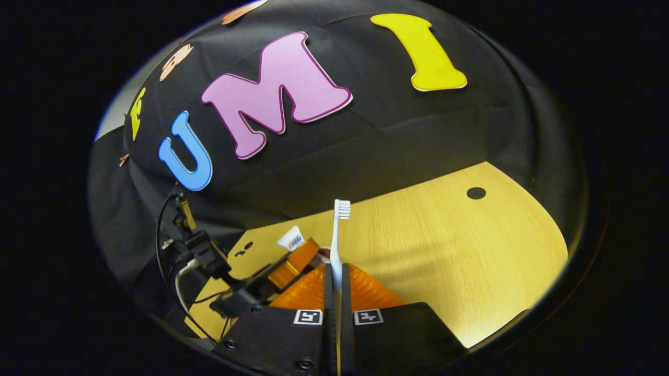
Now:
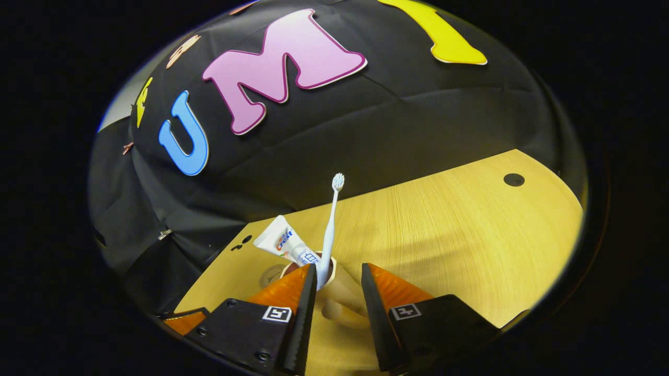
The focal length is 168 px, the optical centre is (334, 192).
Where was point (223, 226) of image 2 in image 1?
[224, 234]
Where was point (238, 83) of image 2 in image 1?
[239, 111]
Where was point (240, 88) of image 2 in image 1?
[241, 116]
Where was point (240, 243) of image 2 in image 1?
[243, 249]
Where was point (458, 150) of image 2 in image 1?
[429, 167]
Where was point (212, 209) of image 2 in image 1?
[214, 219]
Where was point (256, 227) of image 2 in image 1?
[255, 234]
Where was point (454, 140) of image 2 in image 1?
[426, 160]
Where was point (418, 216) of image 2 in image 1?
[392, 225]
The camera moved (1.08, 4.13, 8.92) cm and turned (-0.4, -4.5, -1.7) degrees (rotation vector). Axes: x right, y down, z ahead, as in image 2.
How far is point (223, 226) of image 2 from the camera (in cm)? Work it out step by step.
In image 1: (224, 234)
Lens distortion: too large to triangulate
Estimated depth ~ 65.5 cm
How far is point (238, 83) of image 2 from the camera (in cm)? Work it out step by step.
In image 1: (239, 111)
Lens distortion: too large to triangulate
Estimated depth ~ 26.3 cm
